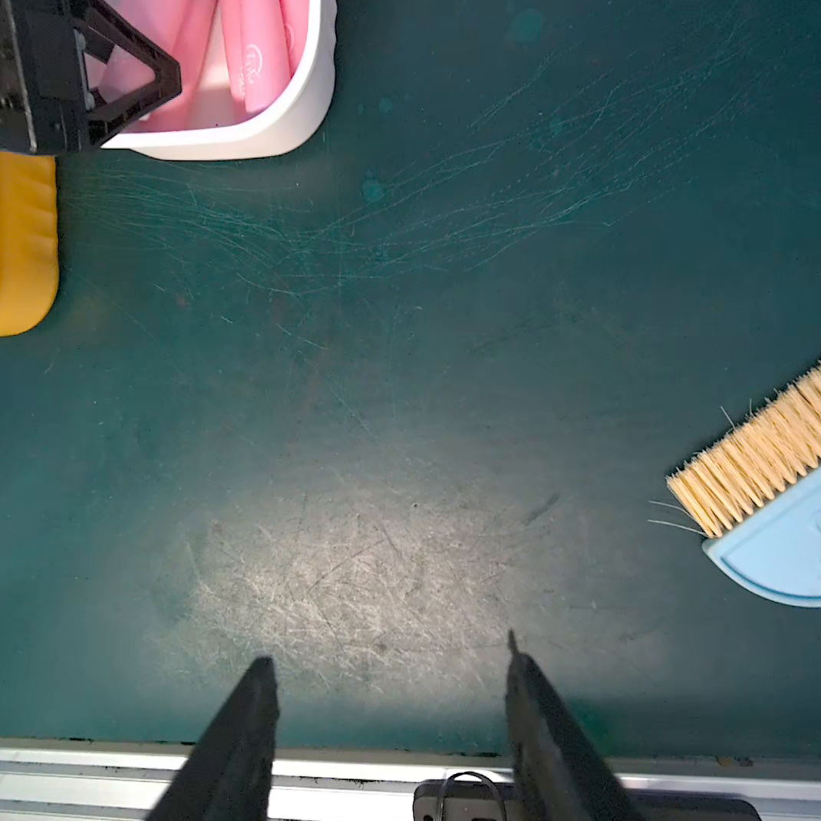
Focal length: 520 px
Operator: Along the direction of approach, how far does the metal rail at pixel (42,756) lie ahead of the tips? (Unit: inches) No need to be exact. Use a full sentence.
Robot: The remaining forward travel before the fingers are even with the metal rail at pixel (42,756) is 7 in.
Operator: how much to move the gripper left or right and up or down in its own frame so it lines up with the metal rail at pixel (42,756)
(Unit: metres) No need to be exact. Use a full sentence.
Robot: It's 0.26 m left and 0.31 m down in the gripper's frame.
